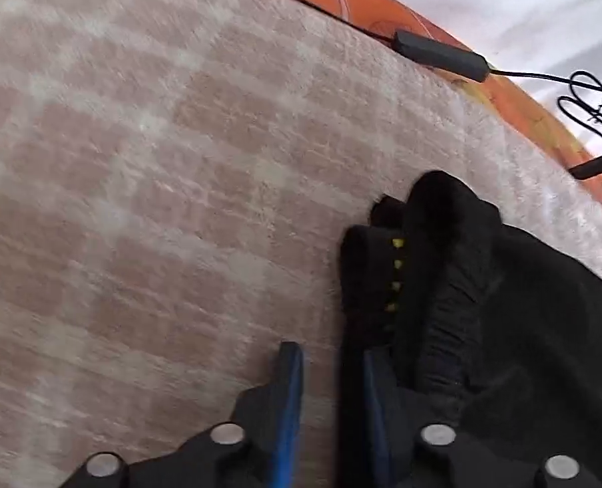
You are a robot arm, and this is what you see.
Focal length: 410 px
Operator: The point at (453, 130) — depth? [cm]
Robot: 21.2
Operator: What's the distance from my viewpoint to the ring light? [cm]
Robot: Ring light not visible
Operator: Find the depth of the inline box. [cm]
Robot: 23.2
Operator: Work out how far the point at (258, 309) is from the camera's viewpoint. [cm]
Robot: 12.3
